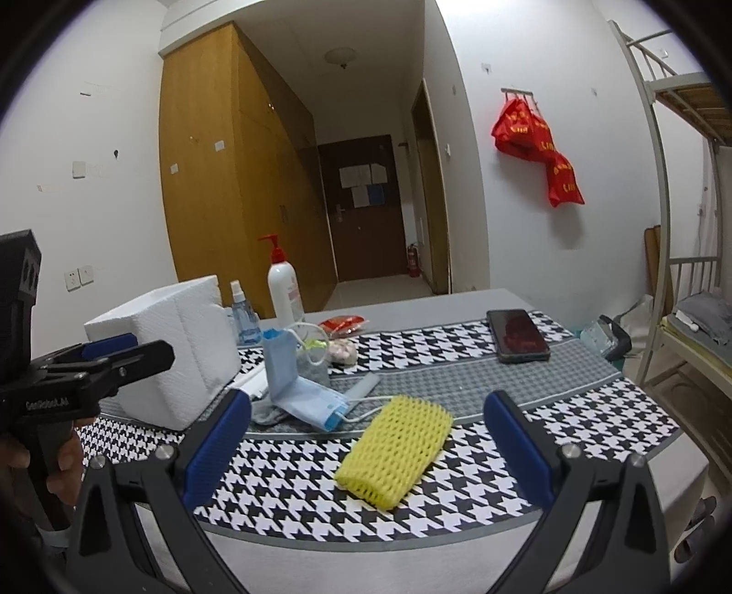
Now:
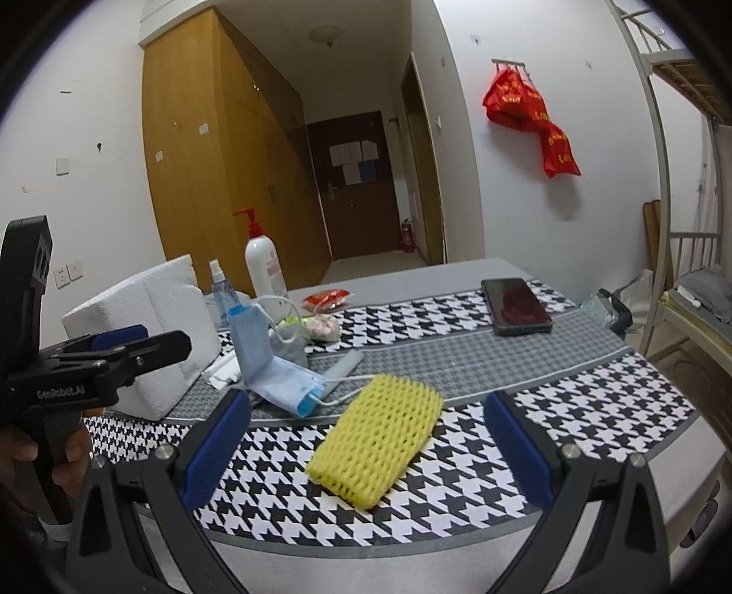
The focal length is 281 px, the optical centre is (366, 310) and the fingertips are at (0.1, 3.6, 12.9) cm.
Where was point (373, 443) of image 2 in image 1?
[395, 453]
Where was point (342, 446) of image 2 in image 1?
[368, 455]
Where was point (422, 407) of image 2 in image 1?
[436, 424]
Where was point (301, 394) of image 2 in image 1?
[328, 411]
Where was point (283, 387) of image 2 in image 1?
[309, 404]
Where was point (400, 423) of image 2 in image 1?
[418, 437]
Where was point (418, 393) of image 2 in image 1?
[432, 412]
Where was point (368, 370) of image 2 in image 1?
[384, 391]
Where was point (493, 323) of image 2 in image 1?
[497, 351]
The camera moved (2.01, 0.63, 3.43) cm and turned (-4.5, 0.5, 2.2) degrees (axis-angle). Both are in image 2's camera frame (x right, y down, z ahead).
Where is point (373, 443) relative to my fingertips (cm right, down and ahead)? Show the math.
In image 1: (395, 453)
Lens distortion: too large to triangulate
Depth by eye ≈ 17.4 cm
Right of the camera ≈ 0.5 cm
Down from the camera ≈ 8.9 cm
Offset = (right, down, depth) - fingertips = (0.5, 8.9, 17.4) - (0.1, 3.6, 12.9) = (0.4, 5.3, 4.5) cm
Between the fingers? no
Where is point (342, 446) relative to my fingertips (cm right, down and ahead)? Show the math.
In image 1: (368, 455)
Lens distortion: too large to triangulate
Depth by eye ≈ 17.3 cm
Right of the camera ≈ -1.6 cm
Down from the camera ≈ 9.1 cm
Offset = (right, down, depth) - fingertips = (-1.6, 9.1, 17.3) - (0.1, 3.6, 12.9) = (-1.7, 5.5, 4.4) cm
Between the fingers? no
